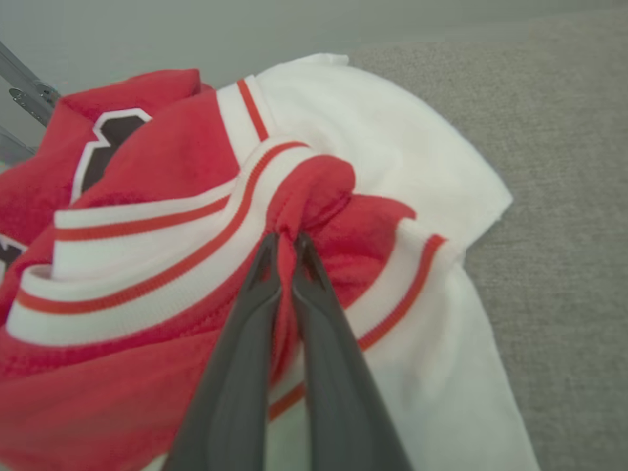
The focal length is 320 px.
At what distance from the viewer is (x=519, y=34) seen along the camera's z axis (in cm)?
14.8

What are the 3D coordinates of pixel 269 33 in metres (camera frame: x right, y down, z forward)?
(-0.054, -0.251, 0.381)

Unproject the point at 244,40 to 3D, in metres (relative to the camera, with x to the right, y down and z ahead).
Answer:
(-0.087, -0.248, 0.387)

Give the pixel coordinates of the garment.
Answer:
(154, 215)

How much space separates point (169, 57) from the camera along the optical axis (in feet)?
1.317

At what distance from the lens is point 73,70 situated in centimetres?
41.2

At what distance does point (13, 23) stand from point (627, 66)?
0.587 m

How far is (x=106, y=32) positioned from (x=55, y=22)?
0.206 feet

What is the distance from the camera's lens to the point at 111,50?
38.8cm

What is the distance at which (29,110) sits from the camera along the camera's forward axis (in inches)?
17.49

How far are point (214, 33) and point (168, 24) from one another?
0.057 metres

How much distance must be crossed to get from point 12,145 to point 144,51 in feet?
0.802

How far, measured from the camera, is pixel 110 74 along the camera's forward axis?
420 millimetres

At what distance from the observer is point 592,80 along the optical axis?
0.452 ft

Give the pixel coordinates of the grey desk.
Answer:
(611,228)

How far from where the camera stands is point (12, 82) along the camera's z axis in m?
0.404
